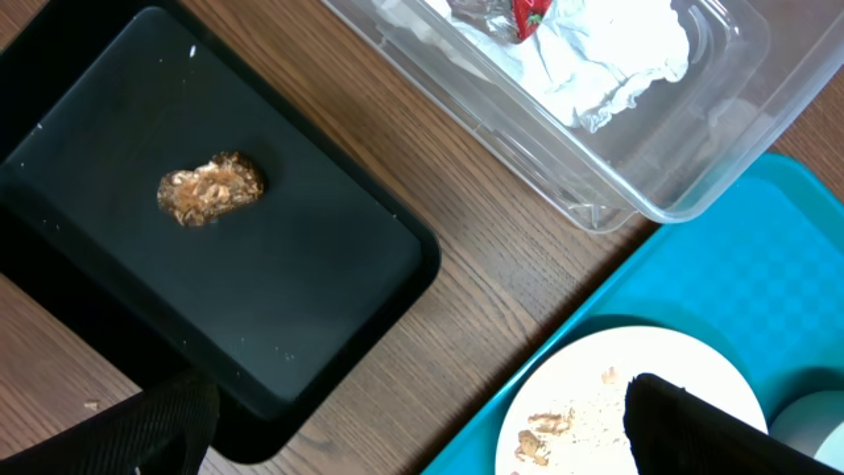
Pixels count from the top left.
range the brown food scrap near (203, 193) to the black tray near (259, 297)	8 cm
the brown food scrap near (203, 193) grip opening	3 cm
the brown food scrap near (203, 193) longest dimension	7 cm
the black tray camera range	30 cm
